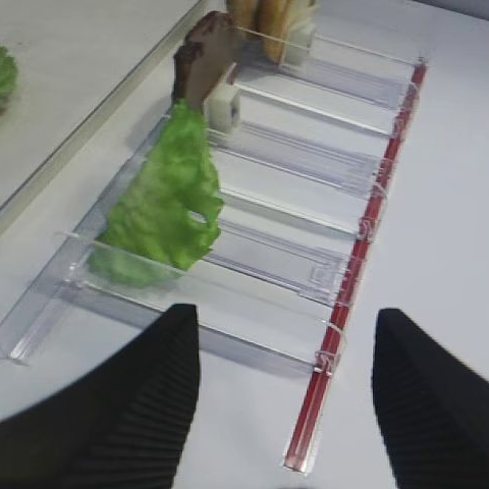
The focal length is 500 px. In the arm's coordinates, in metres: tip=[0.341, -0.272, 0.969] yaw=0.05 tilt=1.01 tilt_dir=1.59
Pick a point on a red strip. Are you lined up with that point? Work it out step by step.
Red strip: pixel (357, 276)
Going straight down, the gripper lands at: (273, 472)
Gap right in the picture ≈ 0.054 m
Gap up in the picture ≈ 0.123 m
Picture right, in the arm's axes = (cos(yaw), sin(yaw)) = (cos(0.05), sin(0.05)) = (0.999, 0.050)
Picture up, in the arm's axes = (-sin(yaw), cos(yaw)) = (-0.050, 0.999)
Move = gap right × picture right + gap up × picture up = 0.054 × (0.999, 0.050) + 0.123 × (-0.050, 0.999) = (0.048, 0.126) m
Goal = tip + move = (0.341, -0.272) + (0.048, 0.126) = (0.389, -0.146) m
Length of the move = √(0.048² + 0.126²) = 0.135 m
Lined up (within 0.02 m)? 0.135 ≥ 0.02, so no
